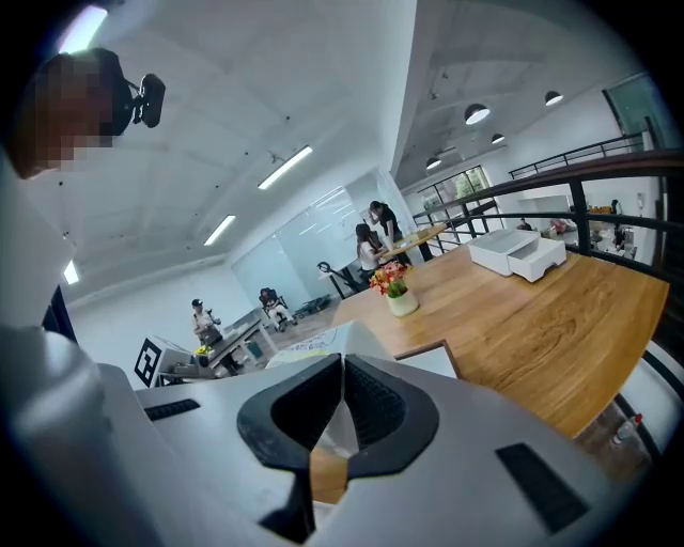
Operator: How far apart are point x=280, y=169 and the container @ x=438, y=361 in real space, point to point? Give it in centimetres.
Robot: About 324.0 centimetres apart.
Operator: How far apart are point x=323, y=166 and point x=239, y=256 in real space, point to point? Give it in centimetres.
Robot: About 338.6 centimetres apart.
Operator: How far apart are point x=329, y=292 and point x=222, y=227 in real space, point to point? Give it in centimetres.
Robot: About 295.7 centimetres apart.
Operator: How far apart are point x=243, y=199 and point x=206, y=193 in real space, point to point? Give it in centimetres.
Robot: About 92.5 centimetres apart.
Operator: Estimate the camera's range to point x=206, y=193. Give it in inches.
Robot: 107.4 inches from the camera.
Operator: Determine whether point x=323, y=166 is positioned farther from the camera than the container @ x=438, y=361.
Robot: yes
